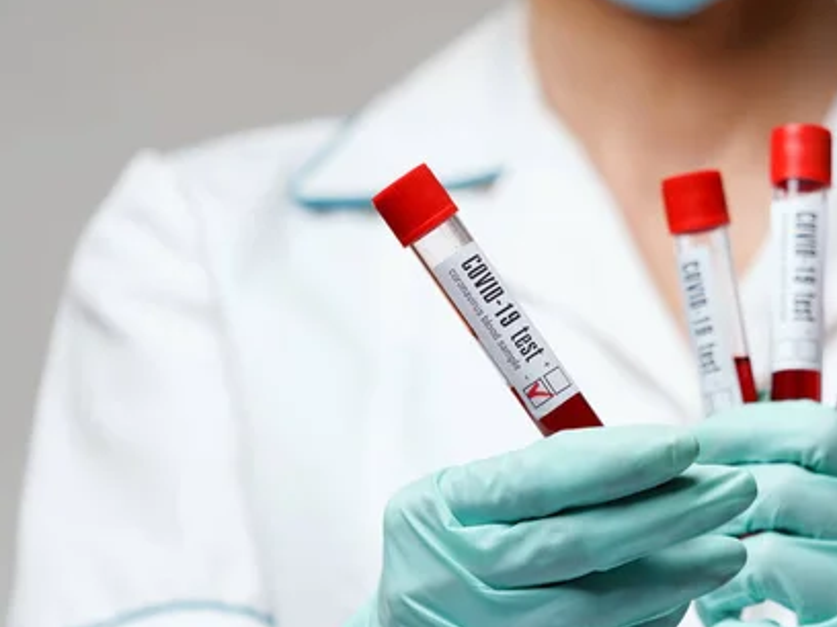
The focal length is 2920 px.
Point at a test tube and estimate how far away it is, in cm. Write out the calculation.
Pixel: (799, 257)
Opposite edges: (796, 398), (803, 126)
Size in pixels = √((803 − 796)² + (398 − 126)²) = 272 px
Real size ≈ 6.9 cm
Depth = focal length × real size / size in pixels = 2920 × 6.9 / 272 = 74.1 cm
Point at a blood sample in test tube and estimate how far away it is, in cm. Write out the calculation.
Pixel: (483, 302)
Opposite edges: (396, 181), (575, 427)
Size in pixels = √((575 − 396)² + (427 − 181)²) = 304 px
Real size ≈ 7.3 cm
Depth = focal length × real size / size in pixels = 2920 × 7.3 / 304 = 70.1 cm
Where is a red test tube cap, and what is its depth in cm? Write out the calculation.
Pixel: (415, 205)
Opposite edges: (386, 220), (448, 191)
Size in pixels = √((448 − 386)² + (220 − 191)²) = 68 px
Real size ≈ 1.6 cm
Depth = focal length × real size / size in pixels = 2920 × 1.6 / 68 = 68.7 cm
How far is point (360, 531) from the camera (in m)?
0.858
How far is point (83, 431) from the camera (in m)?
0.898
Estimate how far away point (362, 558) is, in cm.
85.7
